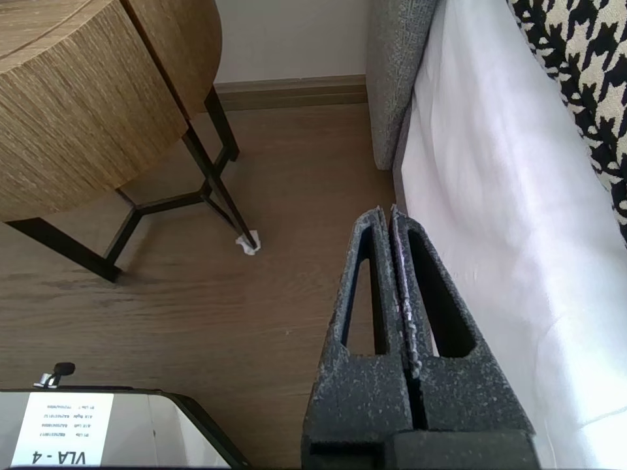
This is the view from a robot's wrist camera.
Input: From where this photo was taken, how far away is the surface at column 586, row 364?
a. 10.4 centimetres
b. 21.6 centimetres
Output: b. 21.6 centimetres
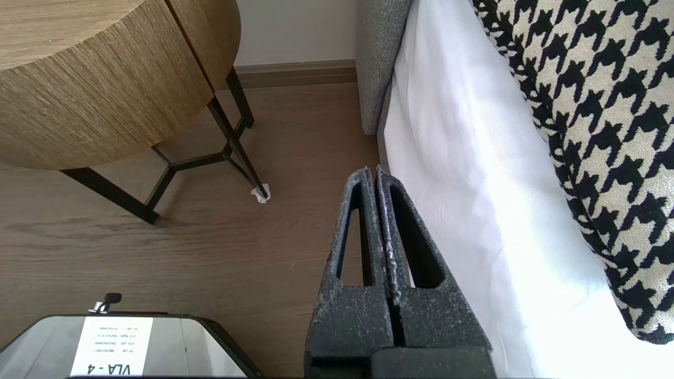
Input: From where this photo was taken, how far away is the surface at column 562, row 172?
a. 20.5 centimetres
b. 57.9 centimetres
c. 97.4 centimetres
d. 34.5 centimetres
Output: a. 20.5 centimetres
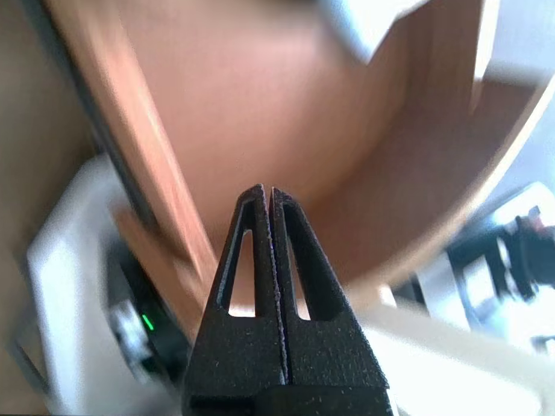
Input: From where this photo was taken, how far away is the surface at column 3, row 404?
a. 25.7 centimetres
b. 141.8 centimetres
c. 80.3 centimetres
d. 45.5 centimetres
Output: c. 80.3 centimetres
